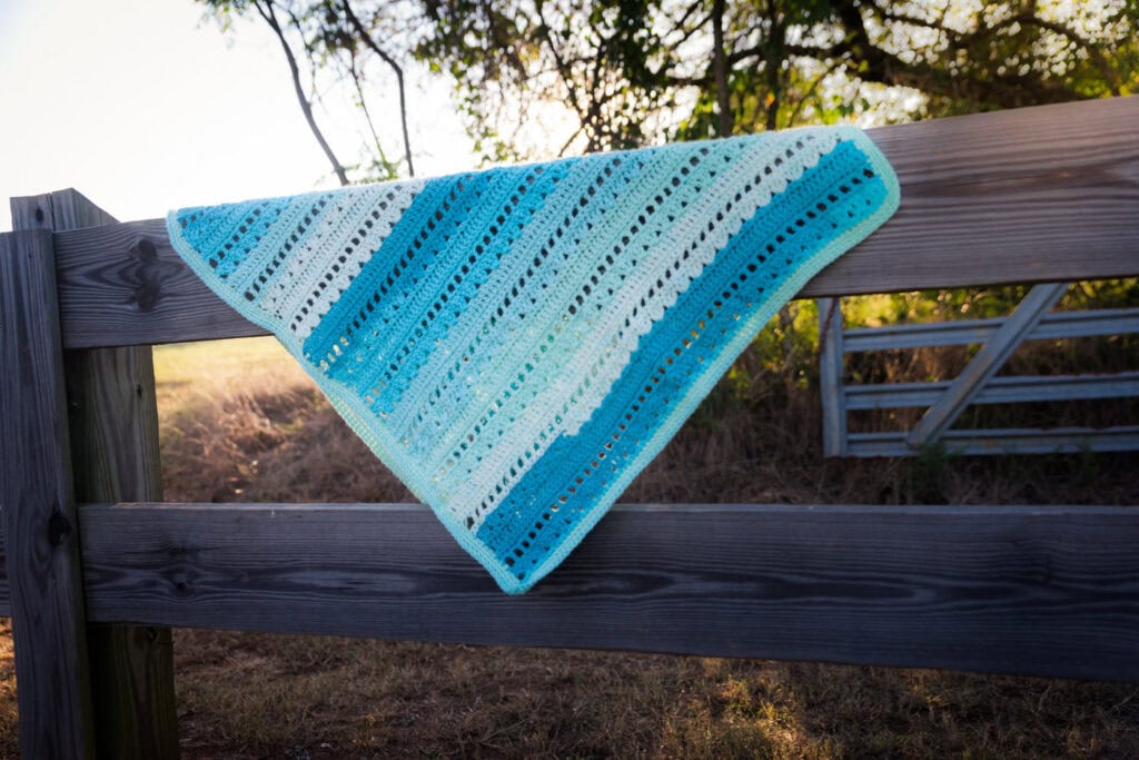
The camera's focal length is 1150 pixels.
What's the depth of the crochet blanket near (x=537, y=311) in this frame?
Somewhere near 1.22m.

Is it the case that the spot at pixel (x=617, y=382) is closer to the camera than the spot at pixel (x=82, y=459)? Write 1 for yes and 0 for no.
1

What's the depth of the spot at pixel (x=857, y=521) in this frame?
1.15m from the camera.

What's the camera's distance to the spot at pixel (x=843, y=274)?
It's 1.15m away.

